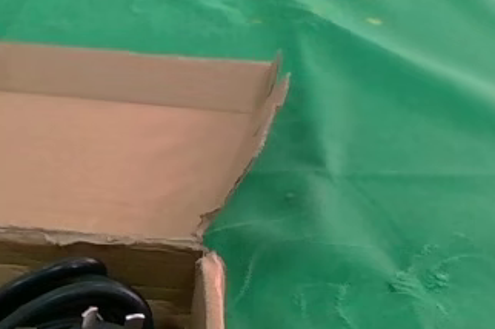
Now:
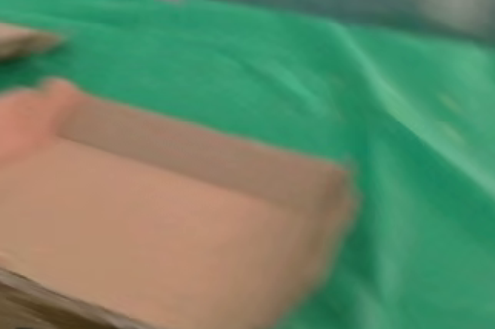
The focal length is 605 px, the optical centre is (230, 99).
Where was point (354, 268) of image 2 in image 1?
[298, 155]
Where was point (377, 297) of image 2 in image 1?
[325, 176]
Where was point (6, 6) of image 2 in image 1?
out of view
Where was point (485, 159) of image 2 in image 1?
[409, 38]
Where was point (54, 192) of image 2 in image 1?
out of view
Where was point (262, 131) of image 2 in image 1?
[185, 48]
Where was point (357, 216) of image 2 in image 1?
[294, 108]
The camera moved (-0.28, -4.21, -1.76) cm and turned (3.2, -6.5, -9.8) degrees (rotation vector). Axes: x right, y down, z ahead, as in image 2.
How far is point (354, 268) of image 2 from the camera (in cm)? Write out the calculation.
In image 1: (298, 155)
Lens distortion: small
Without the rotation = (298, 155) rotated by (-3.2, 6.5, 9.8) degrees = (355, 208)
Disparity in y = 208 − 268 = -60 px
Pixels from centre = 208 − 99 = 109 px
Depth = (focal length × move down − pixels from centre × move ahead) / disparity = (605 × (-4.21) − 109 × (-1.76)) / (-60) = (-2547.05 − (-191.84)) / (-60) = -2355.21 / (-60) = 39.3 cm
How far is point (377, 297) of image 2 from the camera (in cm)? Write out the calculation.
In image 1: (325, 176)
Lens distortion: small
Without the rotation = (325, 176) rotated by (-3.2, 6.5, 9.8) degrees = (380, 234)
Disparity in y = 234 − 297 = -63 px
Pixels from centre = 234 − 99 = 135 px
Depth = (focal length × move down − pixels from centre × move ahead) / disparity = (605 × (-4.21) − 135 × (-1.76)) / (-63) = (-2547.05 − (-237.6)) / (-63) = -2309.45 / (-63) = 36.7 cm
